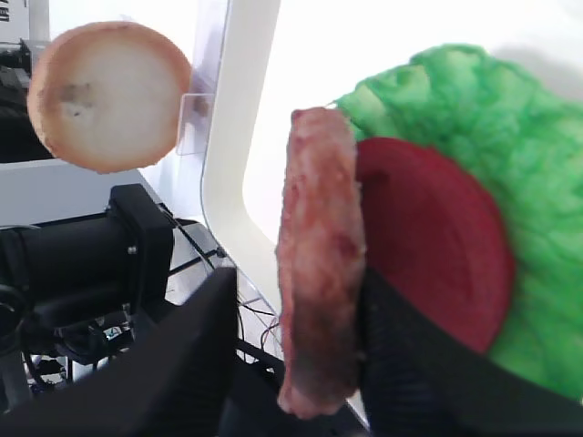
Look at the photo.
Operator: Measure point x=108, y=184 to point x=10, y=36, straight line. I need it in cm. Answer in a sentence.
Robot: From point x=108, y=184 to point x=10, y=36 it is 224.9 centimetres.
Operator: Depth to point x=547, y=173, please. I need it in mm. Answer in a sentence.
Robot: The z-distance from the camera to point x=547, y=173 is 117 millimetres.
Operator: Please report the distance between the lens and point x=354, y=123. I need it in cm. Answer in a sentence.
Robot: Measured from the camera, point x=354, y=123 is 16.5 centimetres away.
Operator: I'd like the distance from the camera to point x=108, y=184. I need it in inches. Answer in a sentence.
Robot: The distance from the camera to point x=108, y=184 is 36.2 inches.
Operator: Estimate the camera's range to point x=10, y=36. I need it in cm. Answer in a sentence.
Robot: In this image, the depth of point x=10, y=36 is roughly 255.5 centimetres.
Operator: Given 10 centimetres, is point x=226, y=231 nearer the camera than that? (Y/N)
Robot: N.
